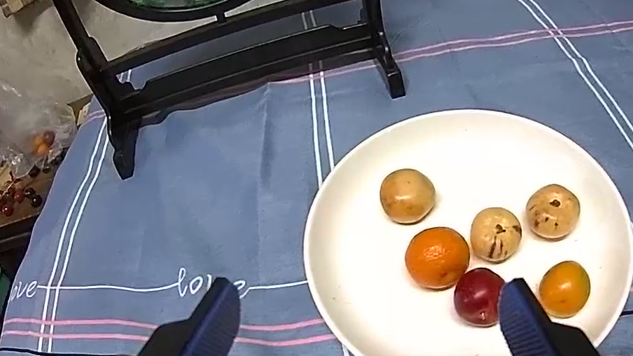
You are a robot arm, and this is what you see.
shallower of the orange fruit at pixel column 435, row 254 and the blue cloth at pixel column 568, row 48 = orange fruit
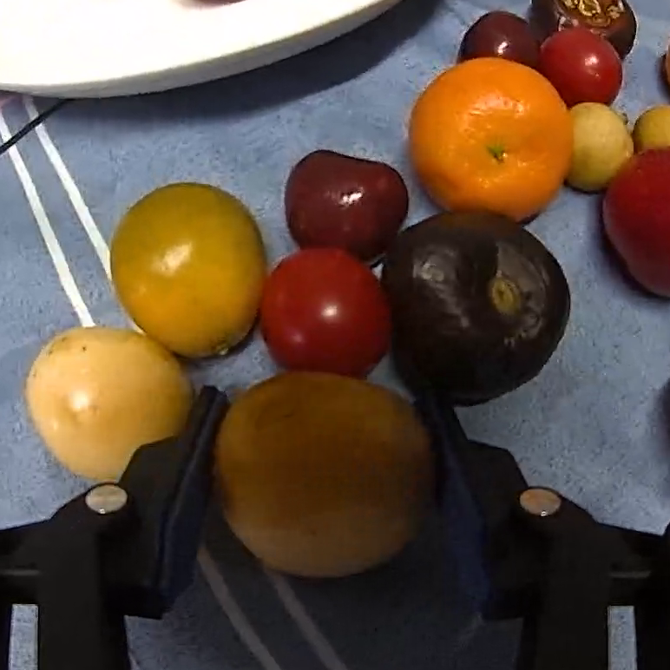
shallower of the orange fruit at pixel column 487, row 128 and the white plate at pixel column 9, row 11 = orange fruit
